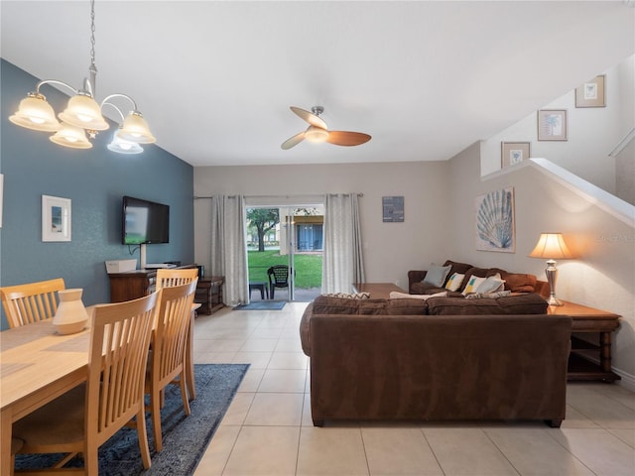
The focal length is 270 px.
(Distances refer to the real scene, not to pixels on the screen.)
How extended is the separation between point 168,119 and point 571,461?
4702mm

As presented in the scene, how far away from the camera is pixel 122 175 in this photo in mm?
3527

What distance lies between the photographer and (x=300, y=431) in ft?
6.09

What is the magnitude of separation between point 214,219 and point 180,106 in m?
2.75

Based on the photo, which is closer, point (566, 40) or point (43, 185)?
point (566, 40)

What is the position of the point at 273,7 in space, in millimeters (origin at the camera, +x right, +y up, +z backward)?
(-285, 1488, -1743)

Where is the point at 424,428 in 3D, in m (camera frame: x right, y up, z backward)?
(0.74, -1.32, -1.87)

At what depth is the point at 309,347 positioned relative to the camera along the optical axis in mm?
2150

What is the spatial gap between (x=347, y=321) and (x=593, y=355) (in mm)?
2721

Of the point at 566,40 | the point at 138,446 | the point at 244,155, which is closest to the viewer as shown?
the point at 138,446

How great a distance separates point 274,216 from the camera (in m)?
5.79

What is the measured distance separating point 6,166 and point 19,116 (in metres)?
1.28

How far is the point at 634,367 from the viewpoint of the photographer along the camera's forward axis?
7.46 ft

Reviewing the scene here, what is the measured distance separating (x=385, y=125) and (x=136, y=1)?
2808 mm

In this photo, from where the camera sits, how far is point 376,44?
2088 mm

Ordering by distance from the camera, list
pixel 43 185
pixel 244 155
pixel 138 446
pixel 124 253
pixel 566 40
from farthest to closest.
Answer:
1. pixel 244 155
2. pixel 124 253
3. pixel 43 185
4. pixel 566 40
5. pixel 138 446

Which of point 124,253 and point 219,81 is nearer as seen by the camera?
point 219,81

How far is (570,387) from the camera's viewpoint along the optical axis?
2377 millimetres

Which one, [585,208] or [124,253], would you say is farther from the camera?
[124,253]

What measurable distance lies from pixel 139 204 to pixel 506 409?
448 cm

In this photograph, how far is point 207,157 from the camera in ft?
16.3

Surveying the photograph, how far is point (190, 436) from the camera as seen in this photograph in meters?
1.81

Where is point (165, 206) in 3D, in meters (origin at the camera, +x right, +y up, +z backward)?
(-2.45, 0.50, -4.34)
